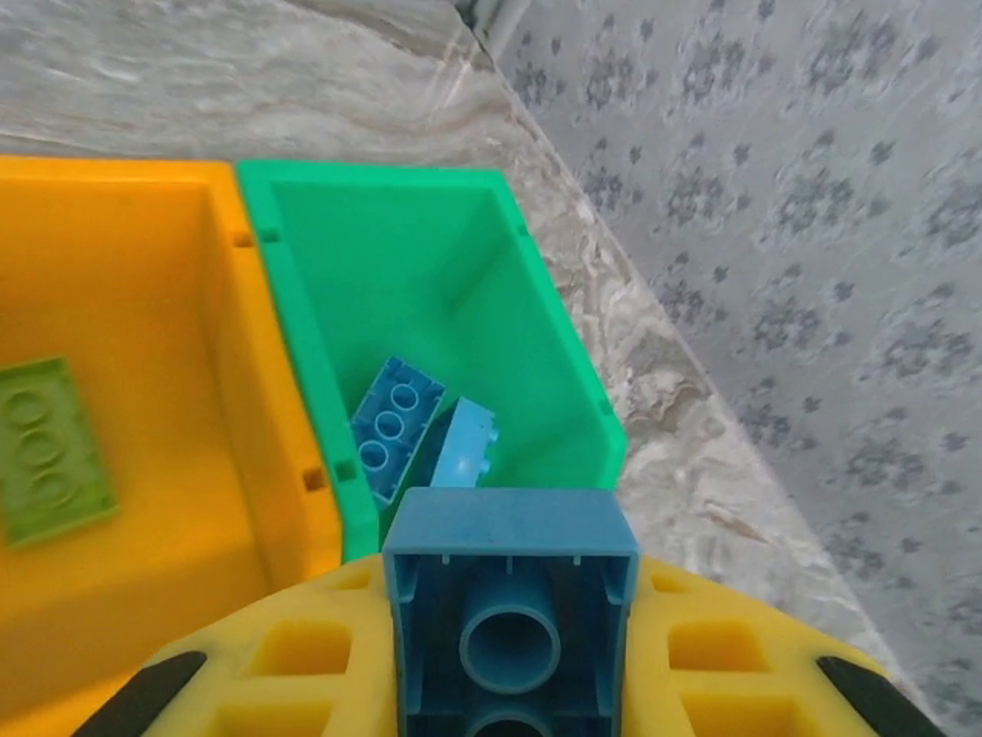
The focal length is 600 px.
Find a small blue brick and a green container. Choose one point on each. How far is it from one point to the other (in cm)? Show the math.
Small blue brick: at (510, 582), depth ≈ 6.9 cm
Green container: at (415, 264), depth ≈ 30.3 cm
Difference across the image ≈ 8.8 cm
Depth difference = 30.3 - 6.9 = 23.4 cm
Distance = √(difference across the image² + depth difference²) = √(8.8² + 23.4²) = 25.0 cm
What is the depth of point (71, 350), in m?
0.23
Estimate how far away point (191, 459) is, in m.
0.24
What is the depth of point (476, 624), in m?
0.07
